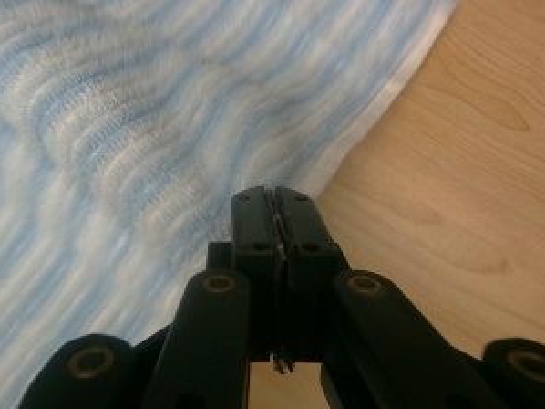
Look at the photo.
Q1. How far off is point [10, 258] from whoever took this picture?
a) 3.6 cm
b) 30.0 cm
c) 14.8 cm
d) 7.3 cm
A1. c

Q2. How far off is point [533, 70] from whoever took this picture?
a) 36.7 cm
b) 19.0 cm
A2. b

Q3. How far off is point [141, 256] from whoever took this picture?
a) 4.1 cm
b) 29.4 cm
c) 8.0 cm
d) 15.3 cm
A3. d

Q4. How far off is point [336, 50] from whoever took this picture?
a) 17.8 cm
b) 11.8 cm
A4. a

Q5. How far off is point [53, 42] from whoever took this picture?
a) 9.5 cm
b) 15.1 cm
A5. b

